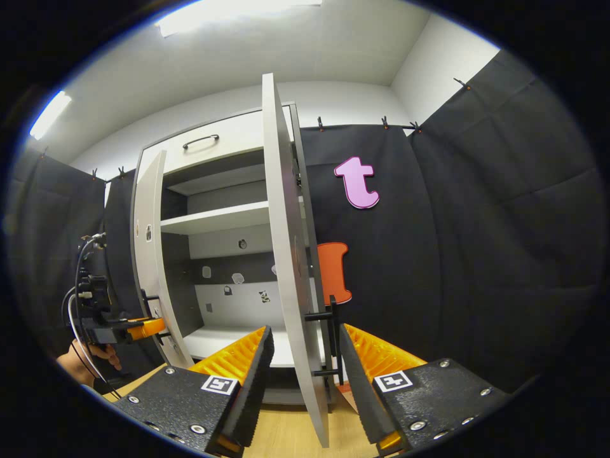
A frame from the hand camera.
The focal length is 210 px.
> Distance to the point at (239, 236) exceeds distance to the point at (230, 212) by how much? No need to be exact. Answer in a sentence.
With the point at (230, 212) set to zero depth, the point at (239, 236) sits at 316 mm.
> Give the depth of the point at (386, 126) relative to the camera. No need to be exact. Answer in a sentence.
Measured from the camera, the point at (386, 126) is 1055 mm away.
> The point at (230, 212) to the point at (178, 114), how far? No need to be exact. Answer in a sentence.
The direct distance between the point at (230, 212) and the point at (178, 114) works out to 2411 mm.
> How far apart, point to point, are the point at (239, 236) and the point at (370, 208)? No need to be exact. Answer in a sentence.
Measured point to point, the point at (239, 236) and the point at (370, 208) are 625 mm apart.
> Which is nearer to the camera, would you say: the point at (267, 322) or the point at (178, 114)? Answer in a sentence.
Between the point at (267, 322) and the point at (178, 114), the one that comes first in depth is the point at (267, 322).
